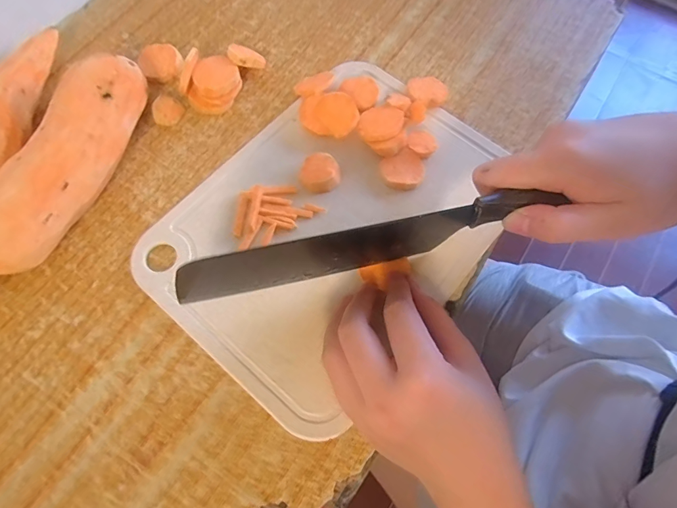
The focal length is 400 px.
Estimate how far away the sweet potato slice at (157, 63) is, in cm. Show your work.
Opposite edges: (137, 61), (183, 61)
Physical size ≈ 3.5 cm
Size in the image = 183 − 137 = 46 px
Depth = focal length × physical size ÷ size in the image = 400 × 3.5 ÷ 46 = 30.4 cm
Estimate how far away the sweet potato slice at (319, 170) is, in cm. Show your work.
Opposite edges: (298, 173), (340, 173)
Physical size ≈ 2.9 cm
Size in the image = 340 − 298 = 42 px
Depth = focal length × physical size ÷ size in the image = 400 × 2.9 ÷ 42 = 27.6 cm
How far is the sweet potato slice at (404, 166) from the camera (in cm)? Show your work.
Opposite edges: (378, 168), (425, 168)
Physical size ≈ 3.2 cm
Size in the image = 425 − 378 = 47 px
Depth = focal length × physical size ÷ size in the image = 400 × 3.2 ÷ 47 = 27.2 cm
